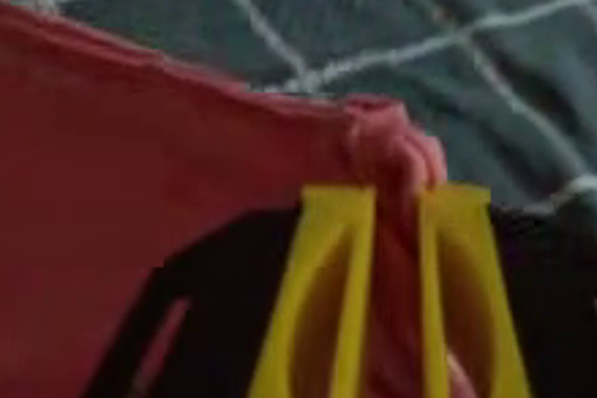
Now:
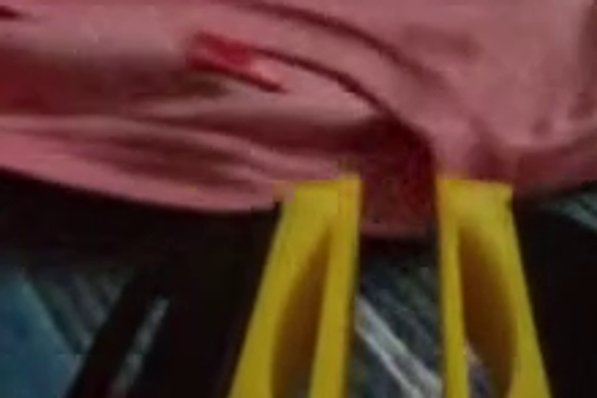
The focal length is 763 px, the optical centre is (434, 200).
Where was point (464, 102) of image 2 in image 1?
out of view
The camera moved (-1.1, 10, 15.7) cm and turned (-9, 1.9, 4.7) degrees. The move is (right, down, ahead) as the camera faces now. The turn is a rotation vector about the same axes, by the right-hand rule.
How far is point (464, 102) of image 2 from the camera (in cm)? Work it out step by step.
In image 1: out of view, so can't triangulate
Estimated depth ≈ 30.7 cm
